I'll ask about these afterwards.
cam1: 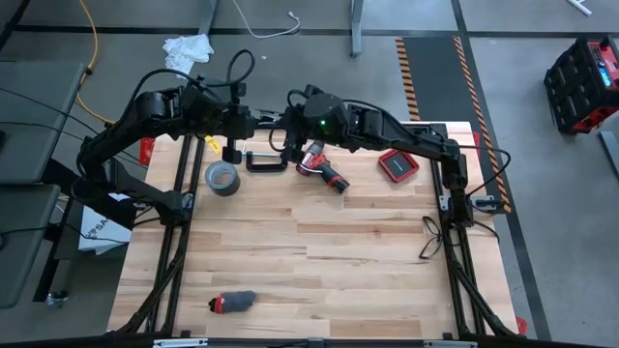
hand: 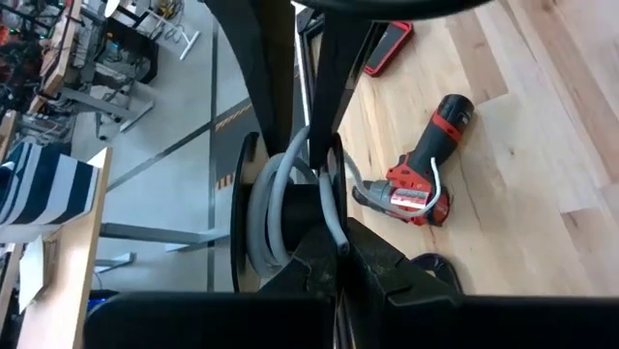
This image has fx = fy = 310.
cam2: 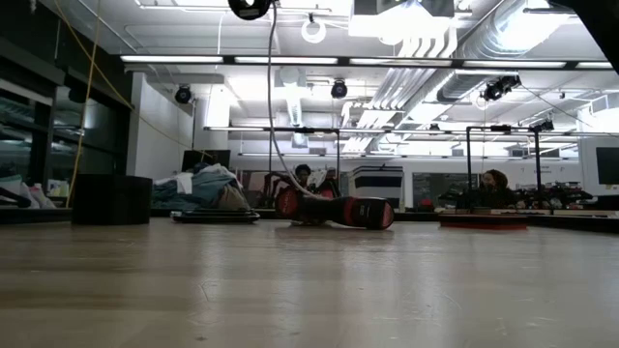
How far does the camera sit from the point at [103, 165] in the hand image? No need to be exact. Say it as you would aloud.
five feet
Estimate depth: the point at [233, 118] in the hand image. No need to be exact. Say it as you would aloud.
eight feet
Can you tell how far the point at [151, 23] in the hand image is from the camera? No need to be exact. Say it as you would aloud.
eleven feet
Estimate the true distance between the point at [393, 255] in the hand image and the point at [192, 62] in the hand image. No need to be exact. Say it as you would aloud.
eleven feet
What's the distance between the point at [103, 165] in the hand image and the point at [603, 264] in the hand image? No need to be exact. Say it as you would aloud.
five feet
